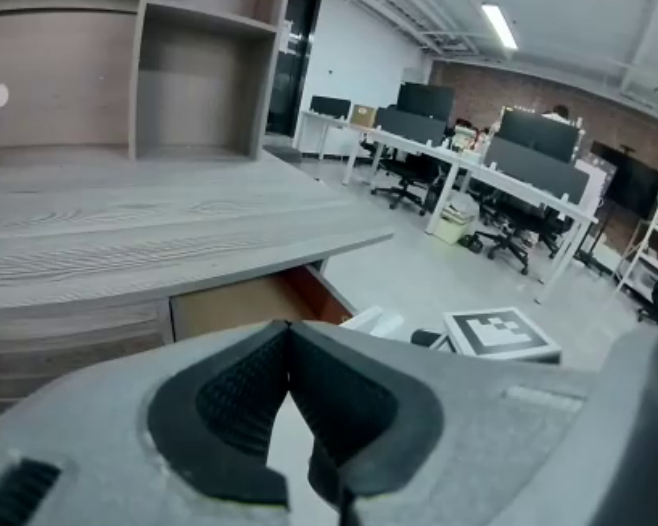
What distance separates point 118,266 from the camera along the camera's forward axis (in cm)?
15.0

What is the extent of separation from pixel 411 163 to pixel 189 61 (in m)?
2.782

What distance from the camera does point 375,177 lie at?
365.5cm

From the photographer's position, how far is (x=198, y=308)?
0.944 feet

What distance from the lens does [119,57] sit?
251 millimetres

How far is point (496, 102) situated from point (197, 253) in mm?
5516

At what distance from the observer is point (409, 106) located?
2175mm

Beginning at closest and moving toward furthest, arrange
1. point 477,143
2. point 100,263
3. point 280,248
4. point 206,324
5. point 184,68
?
1. point 100,263
2. point 280,248
3. point 206,324
4. point 184,68
5. point 477,143

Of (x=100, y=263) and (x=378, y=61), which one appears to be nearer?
(x=100, y=263)

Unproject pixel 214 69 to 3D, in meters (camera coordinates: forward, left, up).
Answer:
(0.387, 0.247, 0.422)

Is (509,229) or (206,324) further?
(509,229)

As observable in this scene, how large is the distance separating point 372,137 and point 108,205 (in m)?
2.742

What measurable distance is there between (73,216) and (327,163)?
3.962 metres

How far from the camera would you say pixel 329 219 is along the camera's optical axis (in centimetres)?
32.0

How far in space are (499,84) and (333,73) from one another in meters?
3.206

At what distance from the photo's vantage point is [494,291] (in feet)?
5.758

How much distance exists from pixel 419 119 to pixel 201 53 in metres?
2.293

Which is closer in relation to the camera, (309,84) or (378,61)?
(309,84)

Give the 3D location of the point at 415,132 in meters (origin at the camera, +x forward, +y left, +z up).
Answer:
(2.149, -0.904, 1.241)

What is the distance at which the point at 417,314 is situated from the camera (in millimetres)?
1368

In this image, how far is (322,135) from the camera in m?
3.600

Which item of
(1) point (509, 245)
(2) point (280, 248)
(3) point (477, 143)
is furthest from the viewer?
(1) point (509, 245)

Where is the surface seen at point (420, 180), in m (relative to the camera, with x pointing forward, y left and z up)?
(2.611, -1.063, 0.887)
